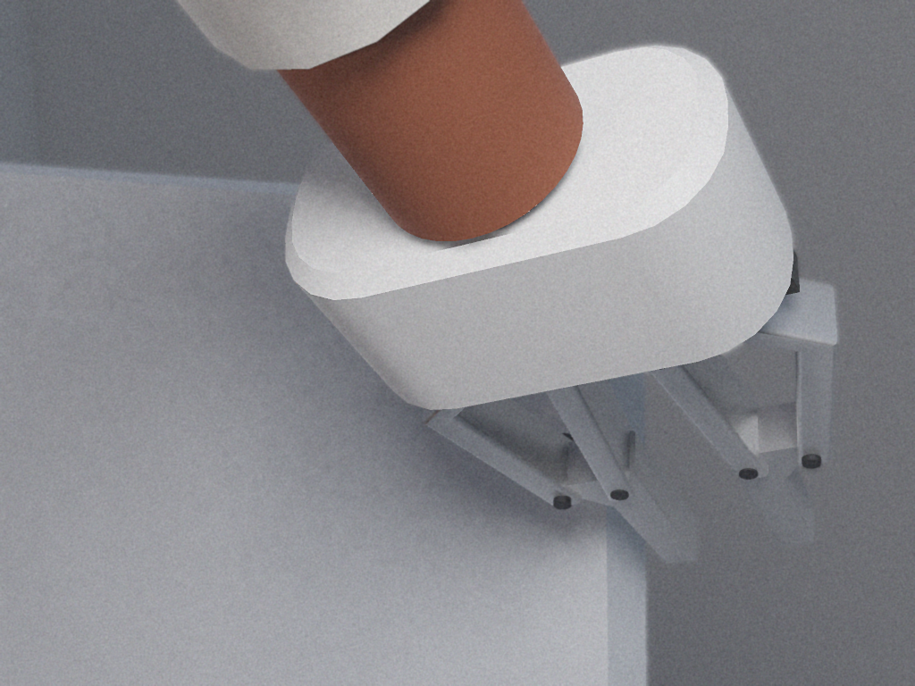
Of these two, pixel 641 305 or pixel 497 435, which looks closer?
pixel 641 305

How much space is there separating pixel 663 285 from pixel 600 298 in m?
0.012

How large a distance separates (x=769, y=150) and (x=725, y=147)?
2240 mm

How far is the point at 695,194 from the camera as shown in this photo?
28.5 cm

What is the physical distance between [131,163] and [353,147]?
324.3 cm

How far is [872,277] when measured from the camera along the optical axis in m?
2.403

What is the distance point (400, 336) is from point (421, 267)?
0.021m

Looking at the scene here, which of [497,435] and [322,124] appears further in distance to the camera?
[497,435]

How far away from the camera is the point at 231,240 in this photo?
512 mm

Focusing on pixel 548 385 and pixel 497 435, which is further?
pixel 497 435

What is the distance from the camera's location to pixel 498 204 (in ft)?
0.943

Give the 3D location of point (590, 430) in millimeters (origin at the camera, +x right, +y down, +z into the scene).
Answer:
(30, 20, 368)

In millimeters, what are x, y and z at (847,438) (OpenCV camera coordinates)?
(599, 146, 2479)

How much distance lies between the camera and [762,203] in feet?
1.001

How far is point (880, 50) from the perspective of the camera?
2328 millimetres

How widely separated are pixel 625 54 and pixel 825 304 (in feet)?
0.240

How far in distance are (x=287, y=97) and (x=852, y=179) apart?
117.8 cm

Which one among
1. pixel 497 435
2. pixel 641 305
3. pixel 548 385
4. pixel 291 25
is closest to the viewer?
pixel 291 25

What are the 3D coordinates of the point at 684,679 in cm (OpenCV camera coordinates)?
(38.9, 57.6, 276.3)

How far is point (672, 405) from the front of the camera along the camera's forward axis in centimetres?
267.3

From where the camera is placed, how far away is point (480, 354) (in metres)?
0.321

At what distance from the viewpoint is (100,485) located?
0.579m

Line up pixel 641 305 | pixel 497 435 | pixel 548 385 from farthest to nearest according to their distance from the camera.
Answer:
pixel 497 435 → pixel 548 385 → pixel 641 305
